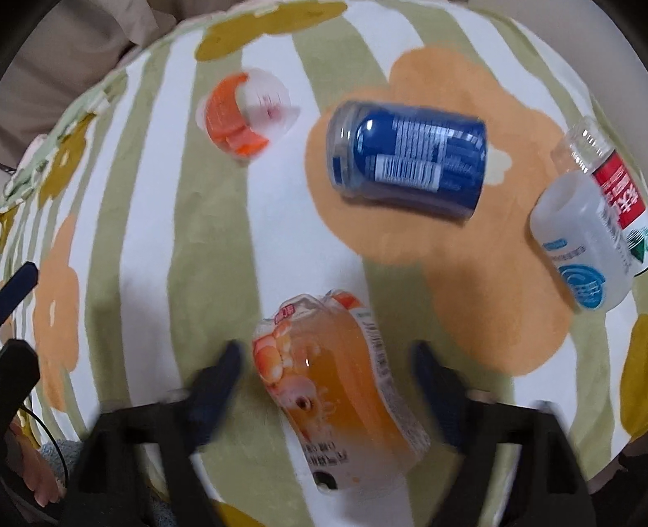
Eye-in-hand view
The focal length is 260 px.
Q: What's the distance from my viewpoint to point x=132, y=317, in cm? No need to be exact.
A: 16
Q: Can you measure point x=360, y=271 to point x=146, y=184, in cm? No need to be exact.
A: 21
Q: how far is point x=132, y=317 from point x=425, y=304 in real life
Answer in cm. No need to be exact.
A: 21
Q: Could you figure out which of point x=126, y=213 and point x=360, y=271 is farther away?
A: point x=126, y=213
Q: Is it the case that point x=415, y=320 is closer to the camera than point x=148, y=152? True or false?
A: True.
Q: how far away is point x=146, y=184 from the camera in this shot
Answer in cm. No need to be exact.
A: 19
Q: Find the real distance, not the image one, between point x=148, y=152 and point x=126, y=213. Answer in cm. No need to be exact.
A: 7
